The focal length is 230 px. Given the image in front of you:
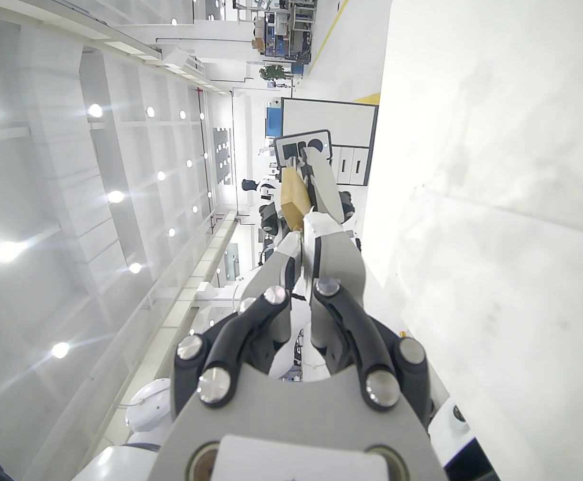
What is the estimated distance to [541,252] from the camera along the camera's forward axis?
0.182 m

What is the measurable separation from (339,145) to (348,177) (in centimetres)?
35.3

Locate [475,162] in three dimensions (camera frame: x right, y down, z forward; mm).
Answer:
(213, -89, 249)

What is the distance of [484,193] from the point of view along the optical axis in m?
0.240

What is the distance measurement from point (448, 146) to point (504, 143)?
8.5cm

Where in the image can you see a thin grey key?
[304, 263]

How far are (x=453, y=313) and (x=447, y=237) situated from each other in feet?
0.324

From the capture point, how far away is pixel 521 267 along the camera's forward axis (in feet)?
0.656

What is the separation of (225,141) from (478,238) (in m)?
7.060

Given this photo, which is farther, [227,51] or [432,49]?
[227,51]

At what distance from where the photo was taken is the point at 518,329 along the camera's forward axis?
0.203m

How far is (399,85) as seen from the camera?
1.351 ft

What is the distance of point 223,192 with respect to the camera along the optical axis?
6.716 m

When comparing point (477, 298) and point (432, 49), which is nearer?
point (477, 298)

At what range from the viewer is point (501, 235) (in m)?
0.220

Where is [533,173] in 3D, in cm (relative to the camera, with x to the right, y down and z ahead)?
(21.6, -5.9, 18.5)

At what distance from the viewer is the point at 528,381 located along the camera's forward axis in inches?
7.51

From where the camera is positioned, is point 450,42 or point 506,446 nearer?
point 506,446
